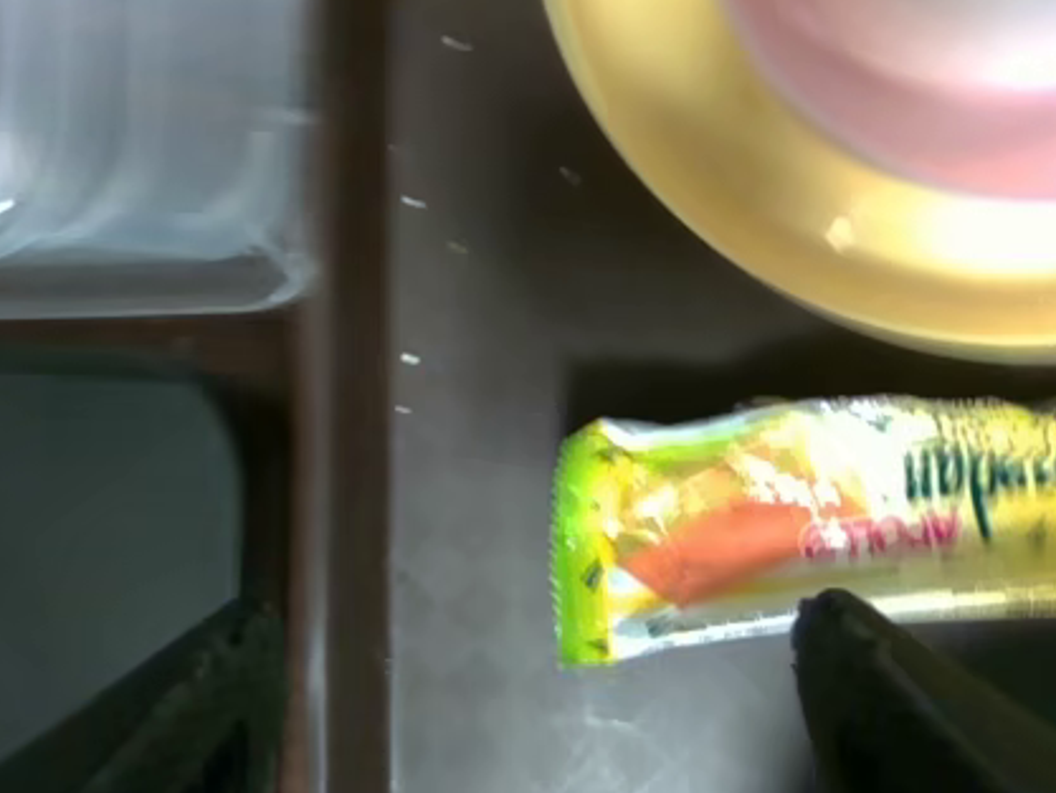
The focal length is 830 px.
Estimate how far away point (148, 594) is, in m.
0.197
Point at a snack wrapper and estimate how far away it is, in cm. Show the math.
Location: (968, 510)
Edges: (892, 399), (911, 618)
Size in pixels = sqrt((911 - 892)^2 + (618 - 399)^2) = 220 px
Physical size: about 4.5 cm
Distance = focal length * physical size / size in pixels = 830 * 4.5 / 220 = 17.0 cm
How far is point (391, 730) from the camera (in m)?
0.191
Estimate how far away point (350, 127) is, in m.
0.182
